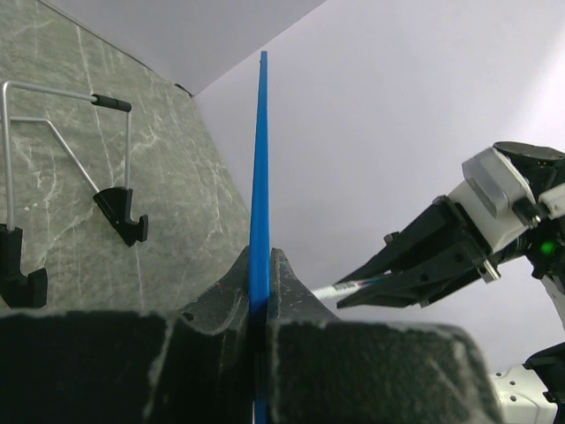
<question>Measure the straight-line distance from point (549, 377) to point (534, 398). Report lengths in cm.</question>
<answer>Best guess: 4.6 centimeters.</answer>
<question>What's the depth to point (402, 135)? Report lengths in cm.</question>
<answer>Looks like 75.7 centimeters.</answer>
<question>Checking: how far is point (534, 398) from my camera right now? Report lengths in cm.</question>
<answer>I'd say 43.2 centimeters.</answer>
